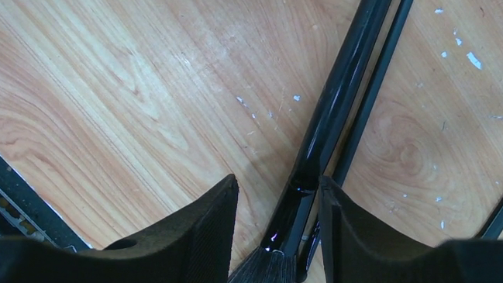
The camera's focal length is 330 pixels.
Rotating the picture 90 degrees counterclockwise, which would sit farther left, the slim black brush handle seen at (369, 98) or the black makeup brush seen at (262, 280)?
Answer:
the slim black brush handle
Which direction, left or right, is a sideways-moving arm going if it passes over the black makeup brush seen at (262, 280) before the slim black brush handle seen at (369, 98)?
Answer:
right
If the items were listed from top to bottom as they appear in the image, would the slim black brush handle seen at (369, 98) come after the black makeup brush seen at (262, 280)?
Answer:
no
